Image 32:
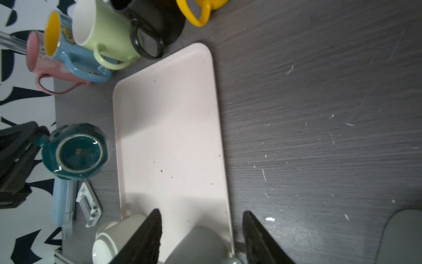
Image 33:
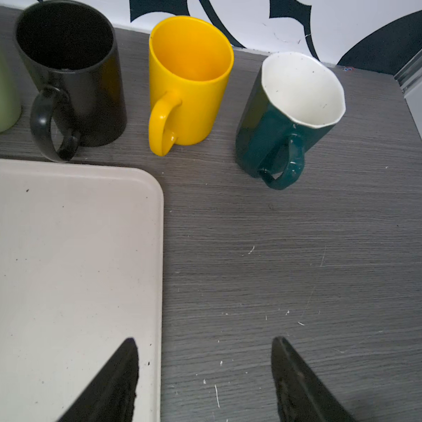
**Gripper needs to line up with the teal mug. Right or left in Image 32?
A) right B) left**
B

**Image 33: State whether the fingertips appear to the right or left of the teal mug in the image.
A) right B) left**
B

